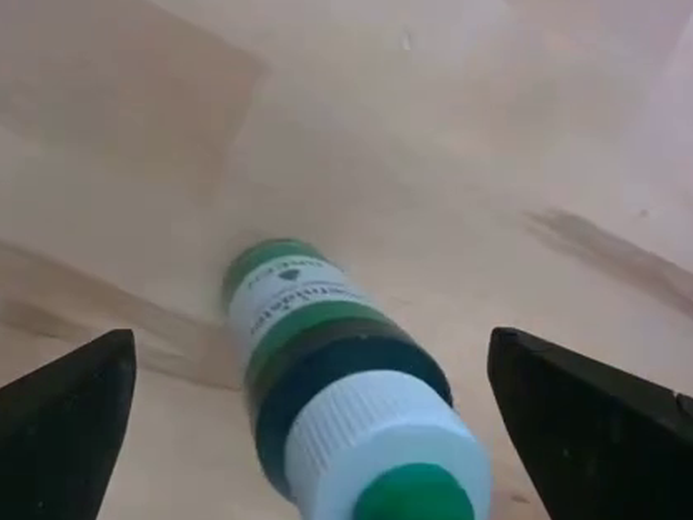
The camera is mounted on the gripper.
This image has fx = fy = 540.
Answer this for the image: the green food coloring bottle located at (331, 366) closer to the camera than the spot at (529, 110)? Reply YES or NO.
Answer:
YES
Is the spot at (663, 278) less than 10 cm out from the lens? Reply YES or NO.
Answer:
NO
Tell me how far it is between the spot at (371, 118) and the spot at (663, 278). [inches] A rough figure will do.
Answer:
5
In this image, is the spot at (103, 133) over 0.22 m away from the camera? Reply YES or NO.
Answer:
NO
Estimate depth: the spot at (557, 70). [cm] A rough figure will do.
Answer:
17
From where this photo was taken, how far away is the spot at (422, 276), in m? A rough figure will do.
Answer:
0.18
